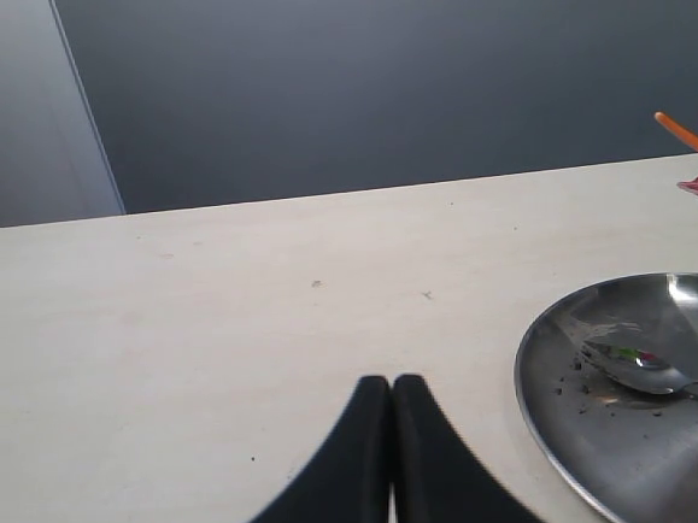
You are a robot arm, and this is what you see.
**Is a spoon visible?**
Yes.

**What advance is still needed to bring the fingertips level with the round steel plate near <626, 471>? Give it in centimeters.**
16.5 centimeters.

